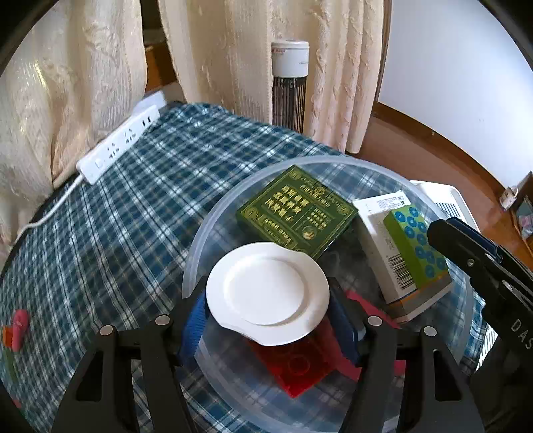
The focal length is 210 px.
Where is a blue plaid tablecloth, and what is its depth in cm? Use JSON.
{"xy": [133, 207], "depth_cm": 20.1}
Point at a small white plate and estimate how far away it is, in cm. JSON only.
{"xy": [266, 293], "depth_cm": 9.9}
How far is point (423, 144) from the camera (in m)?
1.574
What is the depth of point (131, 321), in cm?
13.1
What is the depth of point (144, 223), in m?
0.186
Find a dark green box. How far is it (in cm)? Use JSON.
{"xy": [296, 213], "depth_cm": 14.0}
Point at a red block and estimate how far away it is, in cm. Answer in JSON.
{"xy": [300, 370], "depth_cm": 9.6}
